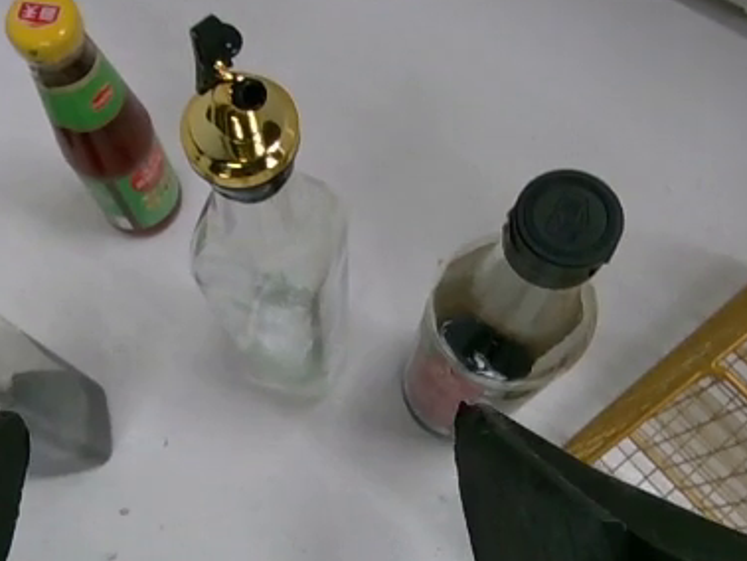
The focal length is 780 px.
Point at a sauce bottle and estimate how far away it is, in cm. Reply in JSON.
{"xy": [101, 125], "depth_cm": 39.0}
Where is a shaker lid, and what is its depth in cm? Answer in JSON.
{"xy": [564, 230], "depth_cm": 22.5}
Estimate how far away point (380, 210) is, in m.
0.499
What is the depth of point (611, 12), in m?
0.525
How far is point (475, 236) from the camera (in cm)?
48.8
